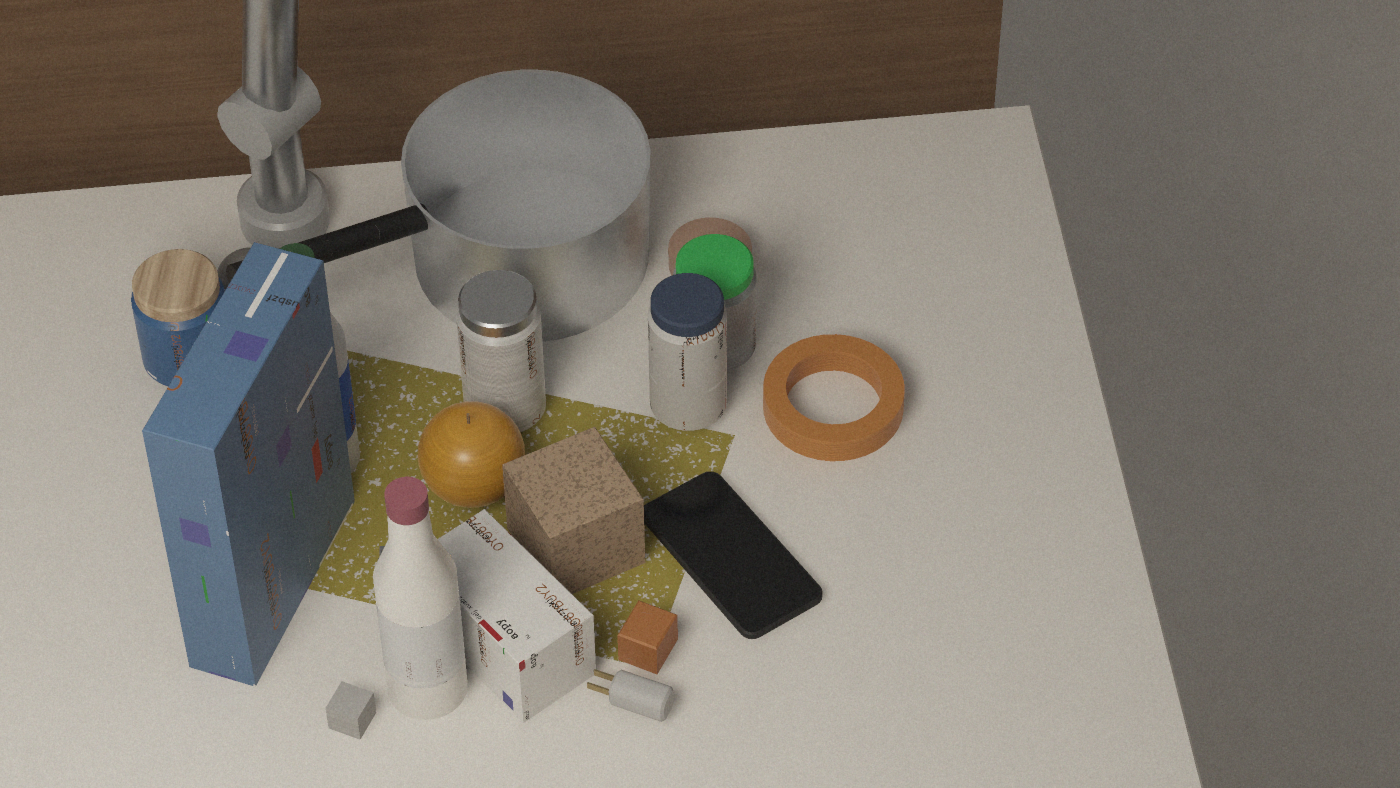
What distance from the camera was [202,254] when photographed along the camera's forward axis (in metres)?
2.759

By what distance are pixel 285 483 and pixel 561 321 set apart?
1.132ft

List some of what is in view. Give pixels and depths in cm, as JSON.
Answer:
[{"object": "block", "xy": [350, 710], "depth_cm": 255.7}, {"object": "phone", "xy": [731, 555], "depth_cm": 267.0}]

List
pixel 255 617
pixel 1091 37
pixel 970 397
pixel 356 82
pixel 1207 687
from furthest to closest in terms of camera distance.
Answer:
pixel 1091 37, pixel 1207 687, pixel 356 82, pixel 970 397, pixel 255 617

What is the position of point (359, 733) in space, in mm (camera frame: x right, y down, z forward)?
(-250, 250, 2566)

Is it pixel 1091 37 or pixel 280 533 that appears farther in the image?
pixel 1091 37

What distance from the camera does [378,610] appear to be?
251.0 centimetres

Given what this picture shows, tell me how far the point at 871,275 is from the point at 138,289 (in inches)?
23.47

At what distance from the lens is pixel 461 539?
8.520 feet

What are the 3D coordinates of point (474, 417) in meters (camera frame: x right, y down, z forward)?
(-0.173, 0.018, 2.672)

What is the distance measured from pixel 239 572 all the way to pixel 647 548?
1.124 ft

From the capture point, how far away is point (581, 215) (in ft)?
9.538

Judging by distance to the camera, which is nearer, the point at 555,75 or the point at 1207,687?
the point at 555,75

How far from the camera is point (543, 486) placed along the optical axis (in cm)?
262.3

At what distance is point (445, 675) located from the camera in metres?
2.550

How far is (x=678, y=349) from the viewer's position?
2680mm

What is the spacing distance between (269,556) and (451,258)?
0.333m

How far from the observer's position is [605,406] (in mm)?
2778
